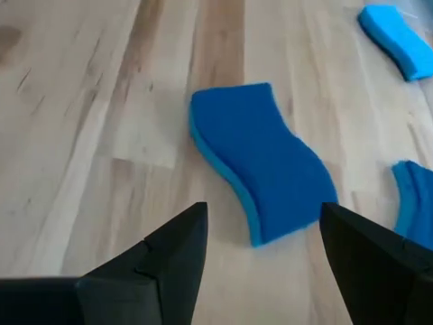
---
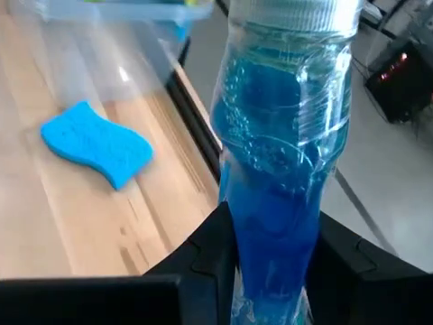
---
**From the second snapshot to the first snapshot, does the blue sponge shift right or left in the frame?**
right

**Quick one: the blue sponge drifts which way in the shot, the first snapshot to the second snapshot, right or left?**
left

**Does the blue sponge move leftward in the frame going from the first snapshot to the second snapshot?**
yes

